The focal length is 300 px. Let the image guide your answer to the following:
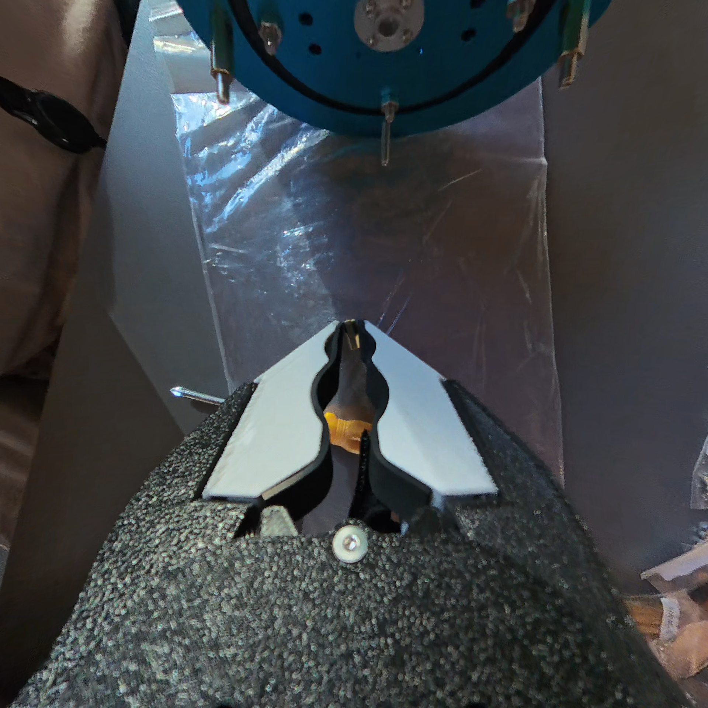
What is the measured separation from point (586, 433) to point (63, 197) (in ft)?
1.210

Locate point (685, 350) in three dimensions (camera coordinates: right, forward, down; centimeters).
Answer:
(18.3, 16.4, -0.2)

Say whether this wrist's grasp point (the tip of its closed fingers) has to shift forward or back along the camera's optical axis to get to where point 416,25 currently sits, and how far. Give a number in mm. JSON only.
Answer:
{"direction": "back", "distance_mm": 67}

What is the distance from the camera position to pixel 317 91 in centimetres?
11.2

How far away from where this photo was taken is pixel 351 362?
159 mm

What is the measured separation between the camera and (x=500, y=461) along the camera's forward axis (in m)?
0.070

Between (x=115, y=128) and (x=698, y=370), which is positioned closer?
(x=115, y=128)

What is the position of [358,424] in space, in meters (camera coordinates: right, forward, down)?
(0.003, 0.155, 0.037)

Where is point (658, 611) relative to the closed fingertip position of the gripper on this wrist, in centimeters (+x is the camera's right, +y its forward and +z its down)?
(18.3, 2.6, 16.9)

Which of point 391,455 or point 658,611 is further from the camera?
point 658,611

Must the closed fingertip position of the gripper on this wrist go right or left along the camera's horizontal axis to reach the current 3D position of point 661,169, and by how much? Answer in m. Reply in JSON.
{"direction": "right", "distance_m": 0.158}

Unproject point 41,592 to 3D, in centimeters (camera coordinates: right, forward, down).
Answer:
(-17.7, 16.9, 13.5)

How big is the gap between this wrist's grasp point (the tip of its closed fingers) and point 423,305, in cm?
3.9

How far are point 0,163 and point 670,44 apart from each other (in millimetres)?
360

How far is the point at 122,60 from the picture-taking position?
0.734ft

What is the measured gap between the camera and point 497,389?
0.535 feet

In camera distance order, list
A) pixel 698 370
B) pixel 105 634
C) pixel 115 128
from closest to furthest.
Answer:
pixel 105 634 → pixel 115 128 → pixel 698 370

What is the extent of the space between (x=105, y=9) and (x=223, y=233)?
0.211 meters

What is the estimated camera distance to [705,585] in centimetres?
17.5

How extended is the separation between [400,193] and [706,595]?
0.292 meters

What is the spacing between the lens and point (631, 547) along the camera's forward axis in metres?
0.177

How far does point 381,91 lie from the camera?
0.366ft

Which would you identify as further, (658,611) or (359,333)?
(658,611)

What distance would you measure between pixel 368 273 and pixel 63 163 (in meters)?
0.224

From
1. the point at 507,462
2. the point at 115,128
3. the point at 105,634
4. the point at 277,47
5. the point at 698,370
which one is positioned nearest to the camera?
the point at 105,634

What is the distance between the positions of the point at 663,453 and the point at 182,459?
242 mm

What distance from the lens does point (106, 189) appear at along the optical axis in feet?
0.472
